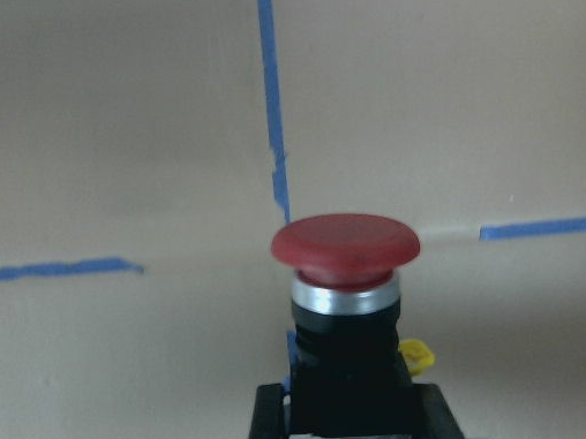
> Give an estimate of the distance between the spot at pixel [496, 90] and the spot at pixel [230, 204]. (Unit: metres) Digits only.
0.204
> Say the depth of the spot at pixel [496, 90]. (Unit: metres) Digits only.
0.375
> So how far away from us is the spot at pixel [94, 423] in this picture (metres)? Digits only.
0.381
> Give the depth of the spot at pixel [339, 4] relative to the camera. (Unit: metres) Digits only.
0.377
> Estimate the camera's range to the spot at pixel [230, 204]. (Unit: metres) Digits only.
0.379
